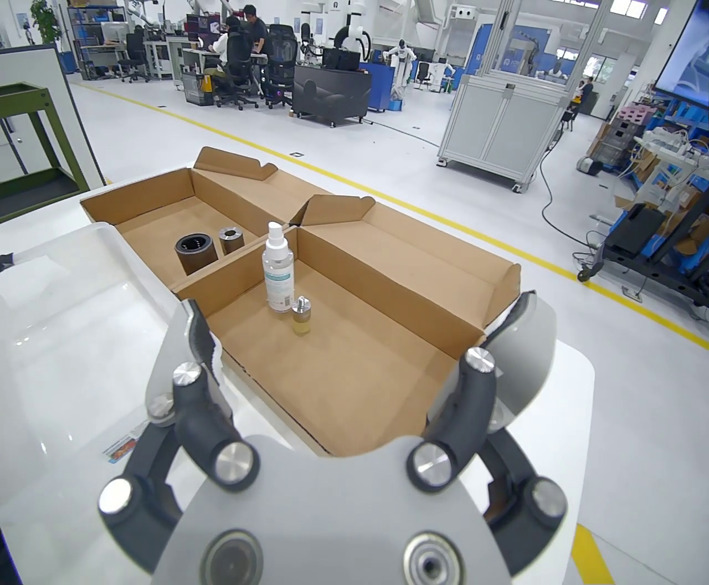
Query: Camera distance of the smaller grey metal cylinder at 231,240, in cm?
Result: 43.1
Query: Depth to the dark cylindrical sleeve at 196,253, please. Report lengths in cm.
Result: 37.2
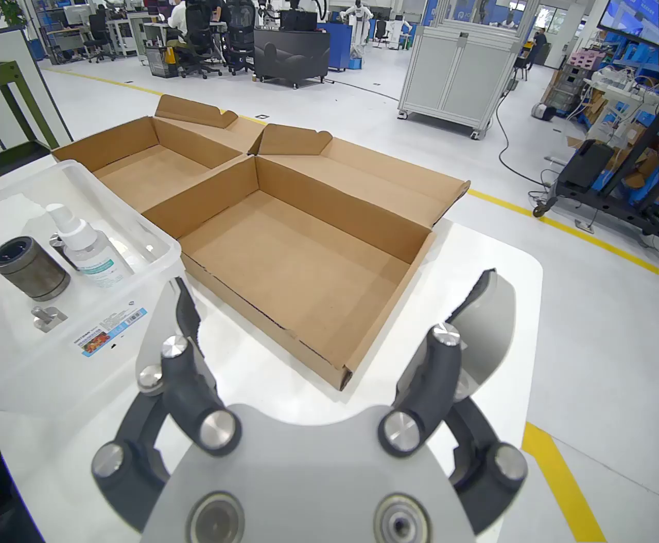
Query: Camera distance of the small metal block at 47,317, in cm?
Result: 24.0
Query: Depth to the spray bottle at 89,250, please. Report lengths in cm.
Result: 23.7
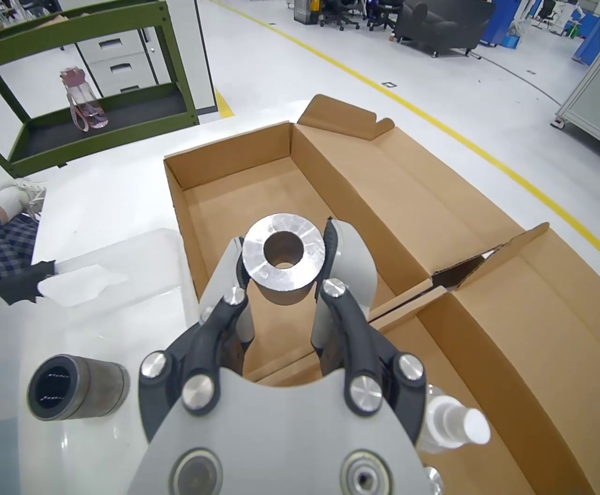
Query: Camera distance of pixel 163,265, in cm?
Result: 25.1
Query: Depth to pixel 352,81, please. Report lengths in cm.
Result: 209.8
